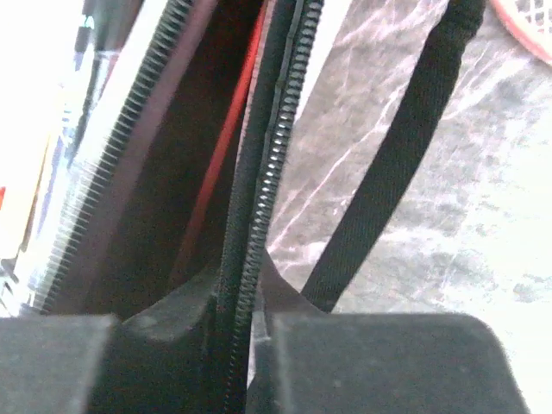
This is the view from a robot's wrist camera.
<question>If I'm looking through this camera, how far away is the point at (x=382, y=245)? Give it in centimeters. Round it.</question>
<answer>25 centimeters.</answer>
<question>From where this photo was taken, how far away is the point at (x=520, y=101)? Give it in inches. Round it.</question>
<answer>8 inches.</answer>
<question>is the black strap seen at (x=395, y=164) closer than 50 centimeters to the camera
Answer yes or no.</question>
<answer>Yes.</answer>
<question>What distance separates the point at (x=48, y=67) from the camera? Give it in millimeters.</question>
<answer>471 millimeters.</answer>
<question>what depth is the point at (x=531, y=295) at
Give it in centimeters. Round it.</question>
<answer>21 centimeters.</answer>
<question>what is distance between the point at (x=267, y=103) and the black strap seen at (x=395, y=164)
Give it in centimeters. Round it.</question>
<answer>18 centimeters.</answer>
